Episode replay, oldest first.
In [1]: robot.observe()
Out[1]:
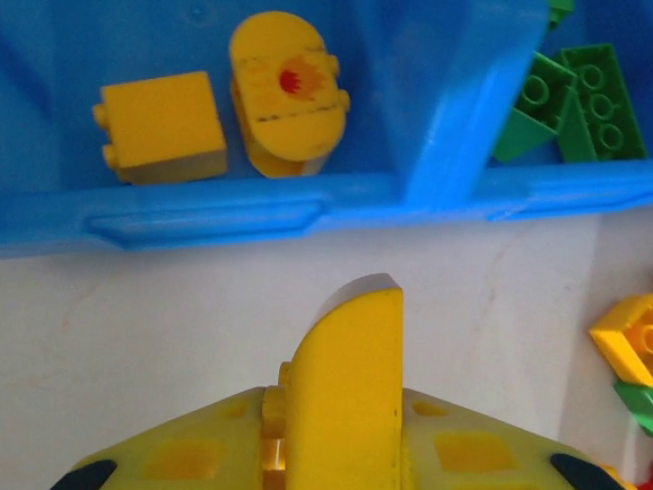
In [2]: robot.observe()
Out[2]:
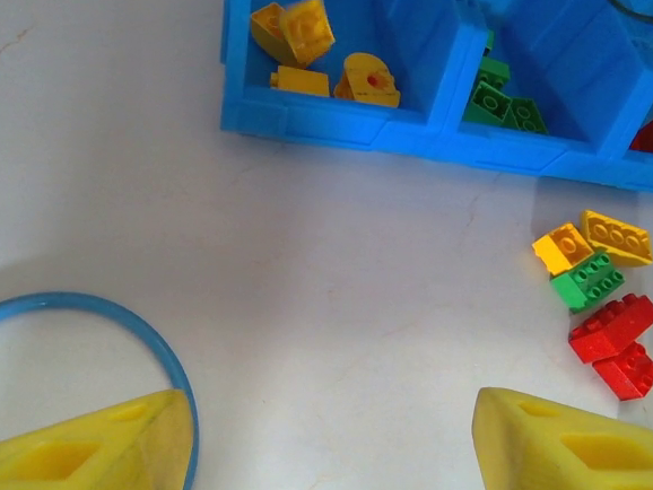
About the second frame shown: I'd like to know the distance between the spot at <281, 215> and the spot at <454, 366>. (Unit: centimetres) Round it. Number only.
16
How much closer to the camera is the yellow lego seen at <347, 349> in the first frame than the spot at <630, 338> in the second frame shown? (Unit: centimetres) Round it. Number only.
24
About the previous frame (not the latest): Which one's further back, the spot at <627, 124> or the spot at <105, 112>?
spot at <627, 124>
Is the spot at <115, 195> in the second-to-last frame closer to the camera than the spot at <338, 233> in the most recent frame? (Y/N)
Y
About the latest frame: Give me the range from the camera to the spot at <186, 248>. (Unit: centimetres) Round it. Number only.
29
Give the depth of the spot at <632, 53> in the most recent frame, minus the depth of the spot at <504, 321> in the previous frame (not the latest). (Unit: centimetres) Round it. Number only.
12
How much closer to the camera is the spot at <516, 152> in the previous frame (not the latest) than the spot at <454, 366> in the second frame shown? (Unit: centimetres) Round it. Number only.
10
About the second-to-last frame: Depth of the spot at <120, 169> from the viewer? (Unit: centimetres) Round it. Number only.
16
